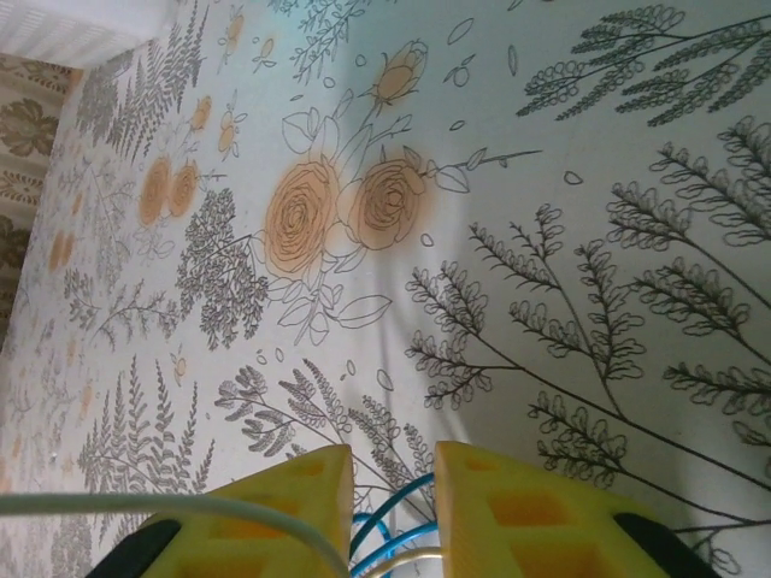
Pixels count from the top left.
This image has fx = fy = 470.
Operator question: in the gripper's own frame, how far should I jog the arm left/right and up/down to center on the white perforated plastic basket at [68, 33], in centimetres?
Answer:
The gripper should go 19.7 cm left and 9.3 cm up.
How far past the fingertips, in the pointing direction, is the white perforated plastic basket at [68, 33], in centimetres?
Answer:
Something like 25.9 cm.
